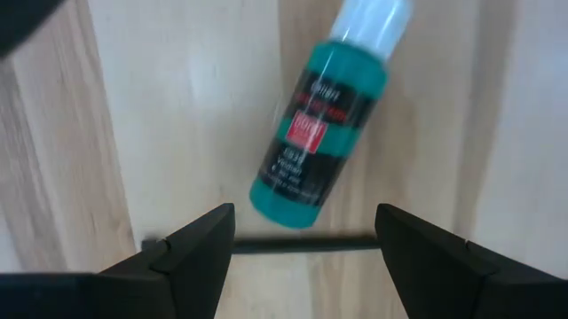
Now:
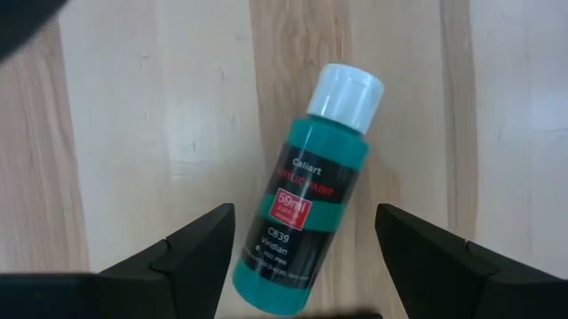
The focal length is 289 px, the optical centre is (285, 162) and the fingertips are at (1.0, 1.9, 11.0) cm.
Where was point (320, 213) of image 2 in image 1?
[335, 138]
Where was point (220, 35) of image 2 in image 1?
out of view
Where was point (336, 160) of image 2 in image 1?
[355, 86]
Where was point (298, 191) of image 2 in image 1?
[315, 115]
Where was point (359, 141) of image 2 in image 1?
[380, 69]
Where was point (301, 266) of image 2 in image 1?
[313, 185]
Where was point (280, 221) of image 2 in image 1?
[296, 144]
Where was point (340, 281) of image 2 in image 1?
[348, 204]
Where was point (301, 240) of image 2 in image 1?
[314, 162]
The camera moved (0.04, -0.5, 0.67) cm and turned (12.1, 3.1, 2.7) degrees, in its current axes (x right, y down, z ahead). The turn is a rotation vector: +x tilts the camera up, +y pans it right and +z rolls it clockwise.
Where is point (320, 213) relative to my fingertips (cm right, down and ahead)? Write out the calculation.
Same point in image 1: (335, 138)
Lens distortion: small
With the camera's turn undone = (335, 138) rotated by (-12.1, -3.1, -2.7) degrees = (319, 197)
Disparity in y = 197 − 213 = -16 px
Pixels from centre = 197 − 162 = 35 px
Depth = (focal length × move down − pixels from centre × move ahead) / disparity = (289 × (-0.5) − 35 × 0.67) / (-16) = (-144.5 − 23.45) / (-16) = -167.95 / (-16) = 10.5 cm
Right of the camera = (x − centre x) × depth / focal length = (320 − 285) × 10.5 / 289 = 1.3 cm
Down from the camera = (y − centre y) × depth / focal length = (213 − 162) × 10.5 / 289 = 1.9 cm
Offset = (right, down, depth) − fingertips = (1.3, 1.9, 10.5) − (1.0, 1.9, 11.0) = (0.3, 0.0, -0.5) cm
Would closing now pinch that exact spot? yes
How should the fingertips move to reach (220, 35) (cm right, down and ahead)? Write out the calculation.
Same point in image 1: out of view, so can't triangulate
Depth by eye ≈ 13.6 cm
Right of the camera = (x − centre x) × depth / focal length = (220 − 285) × 13.6 / 289 = -3.1 cm
Down from the camera = (y − centre y) × depth / focal length = (35 − 162) × 13.6 / 289 = -6.0 cm
Offset = (right, down, depth) − fingertips = (-3.1, -6.0, 13.6) − (1.0, 1.9, 11.0) = (-4.1, -7.9, 2.6) cm
Would closing now pinch that exact spot? no
